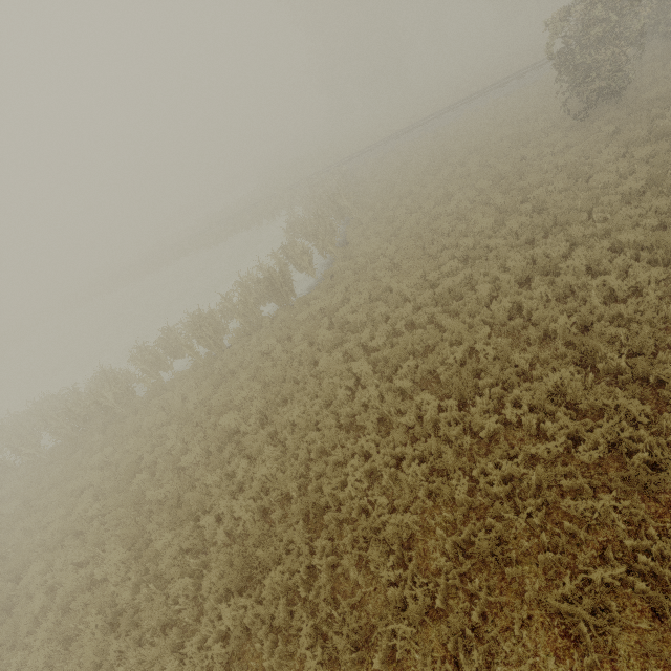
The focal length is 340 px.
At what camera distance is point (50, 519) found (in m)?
11.6

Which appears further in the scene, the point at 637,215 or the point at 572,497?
the point at 637,215

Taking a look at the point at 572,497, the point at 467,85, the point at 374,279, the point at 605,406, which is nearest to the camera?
the point at 572,497

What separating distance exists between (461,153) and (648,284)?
15.1 m

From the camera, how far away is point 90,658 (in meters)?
7.11

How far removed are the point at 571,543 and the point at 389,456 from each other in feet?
11.5

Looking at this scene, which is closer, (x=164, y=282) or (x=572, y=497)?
(x=572, y=497)

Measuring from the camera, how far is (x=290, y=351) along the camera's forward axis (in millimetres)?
13055

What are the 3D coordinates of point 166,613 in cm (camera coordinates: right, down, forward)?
(-374, 615, 742)

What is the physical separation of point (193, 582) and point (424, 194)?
61.3 feet

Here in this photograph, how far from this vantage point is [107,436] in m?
14.1

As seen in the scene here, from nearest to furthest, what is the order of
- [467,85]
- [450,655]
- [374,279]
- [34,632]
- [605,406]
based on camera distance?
[450,655]
[605,406]
[34,632]
[374,279]
[467,85]

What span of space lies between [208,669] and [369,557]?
12.6 feet

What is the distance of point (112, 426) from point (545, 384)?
1581 cm

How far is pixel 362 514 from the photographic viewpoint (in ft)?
22.0

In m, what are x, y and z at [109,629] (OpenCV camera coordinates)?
(-5.36, 6.98, 7.96)

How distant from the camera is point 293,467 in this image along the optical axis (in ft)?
28.8

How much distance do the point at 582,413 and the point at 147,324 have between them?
29.4 metres

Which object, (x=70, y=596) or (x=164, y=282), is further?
(x=164, y=282)

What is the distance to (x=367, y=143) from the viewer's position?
3459 cm

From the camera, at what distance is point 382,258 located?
15.2 meters
